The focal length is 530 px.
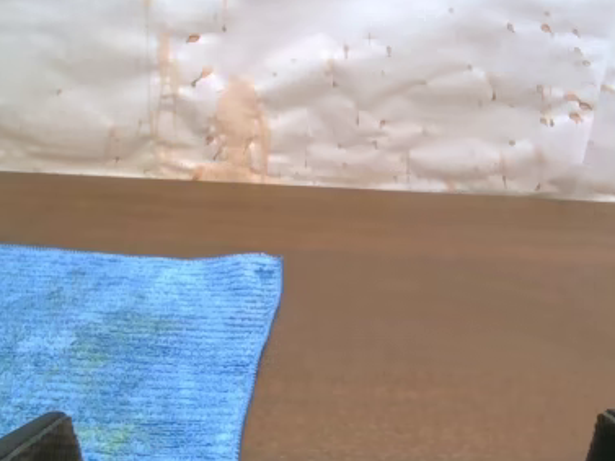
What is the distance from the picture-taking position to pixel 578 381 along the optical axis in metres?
0.346

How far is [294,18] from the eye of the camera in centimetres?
55.5

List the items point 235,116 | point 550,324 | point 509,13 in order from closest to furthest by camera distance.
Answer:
point 550,324 → point 509,13 → point 235,116

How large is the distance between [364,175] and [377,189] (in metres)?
0.023

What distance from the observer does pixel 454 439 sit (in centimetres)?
30.2

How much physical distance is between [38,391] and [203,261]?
169mm

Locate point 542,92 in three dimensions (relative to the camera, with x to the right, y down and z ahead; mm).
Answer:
(253, -149, 565)

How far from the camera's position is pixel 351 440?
0.988 ft

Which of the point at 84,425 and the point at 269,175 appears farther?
the point at 269,175

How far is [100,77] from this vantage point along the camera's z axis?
591 mm

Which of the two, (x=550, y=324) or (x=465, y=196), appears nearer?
(x=550, y=324)

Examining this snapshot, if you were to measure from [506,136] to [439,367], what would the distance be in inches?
13.07

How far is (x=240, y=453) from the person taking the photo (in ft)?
0.957

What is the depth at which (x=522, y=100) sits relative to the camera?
1.869ft

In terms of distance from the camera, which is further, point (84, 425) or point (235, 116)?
point (235, 116)

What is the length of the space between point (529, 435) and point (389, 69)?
39.6 cm

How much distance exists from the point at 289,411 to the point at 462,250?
0.839 ft

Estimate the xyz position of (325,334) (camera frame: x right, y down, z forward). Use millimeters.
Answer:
(14, 77, 384)

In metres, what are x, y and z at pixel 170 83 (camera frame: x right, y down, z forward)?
(-0.149, -0.161, 0.590)

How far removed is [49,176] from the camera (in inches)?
24.87

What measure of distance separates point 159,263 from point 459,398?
268 mm

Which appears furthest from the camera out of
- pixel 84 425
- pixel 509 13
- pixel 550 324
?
pixel 509 13

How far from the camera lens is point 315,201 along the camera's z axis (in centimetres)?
58.9
